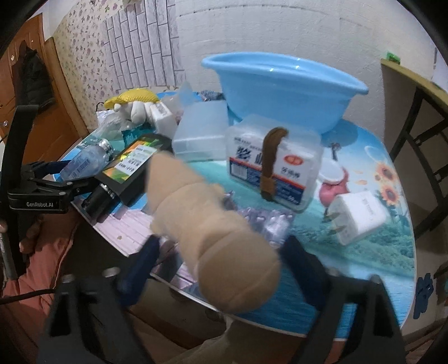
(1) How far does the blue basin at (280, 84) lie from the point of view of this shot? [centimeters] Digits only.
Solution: 13.9
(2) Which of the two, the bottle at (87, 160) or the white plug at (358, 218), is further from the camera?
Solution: bottle
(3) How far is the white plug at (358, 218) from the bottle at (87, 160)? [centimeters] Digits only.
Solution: 28.7
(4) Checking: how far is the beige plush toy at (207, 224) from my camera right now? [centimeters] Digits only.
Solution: 8.0
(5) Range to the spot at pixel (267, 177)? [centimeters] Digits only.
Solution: 12.4
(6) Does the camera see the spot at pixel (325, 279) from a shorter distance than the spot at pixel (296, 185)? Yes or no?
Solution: Yes
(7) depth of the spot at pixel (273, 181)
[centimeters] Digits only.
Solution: 12.4
